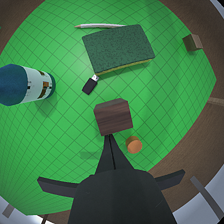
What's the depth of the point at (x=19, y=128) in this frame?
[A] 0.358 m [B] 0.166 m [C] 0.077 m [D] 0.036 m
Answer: [B] 0.166 m
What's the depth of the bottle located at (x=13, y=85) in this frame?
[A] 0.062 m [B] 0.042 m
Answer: [A] 0.062 m
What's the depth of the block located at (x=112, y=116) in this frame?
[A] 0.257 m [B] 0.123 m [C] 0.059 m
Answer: [B] 0.123 m
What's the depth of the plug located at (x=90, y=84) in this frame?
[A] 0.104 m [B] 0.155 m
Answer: [B] 0.155 m
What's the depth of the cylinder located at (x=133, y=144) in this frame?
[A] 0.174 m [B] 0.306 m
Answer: [A] 0.174 m
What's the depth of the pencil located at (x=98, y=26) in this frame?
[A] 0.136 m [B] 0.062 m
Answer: [A] 0.136 m
